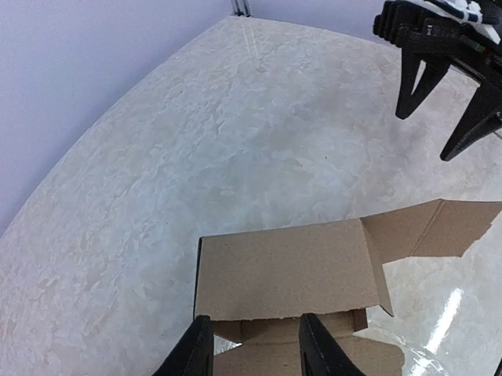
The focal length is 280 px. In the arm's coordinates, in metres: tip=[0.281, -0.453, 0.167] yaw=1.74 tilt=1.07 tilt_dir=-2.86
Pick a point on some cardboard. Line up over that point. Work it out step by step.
Cardboard: at (260, 278)
Going straight down, the gripper lands at: (291, 341)
Offset right in the image ≈ -0.007 m
Offset up in the image ≈ 0.033 m
Image right, in the arm's axes = (cos(yaw), sin(yaw)) = (cos(1.74), sin(1.74)) = (-0.168, 0.986)
Image up, in the arm's axes = (-sin(yaw), cos(yaw)) = (-0.986, -0.168)
Move = offset right × image right + offset up × image up = -0.007 × (-0.168, 0.986) + 0.033 × (-0.986, -0.168) = (-0.031, -0.012) m
Target = tip + move = (0.281, -0.453) + (-0.031, -0.012) = (0.250, -0.465) m
Length of the move = √((-0.031)² + (-0.012)²) = 0.033 m
Lined up before the move (within 0.02 m)? 0.033 ≥ 0.02, so no
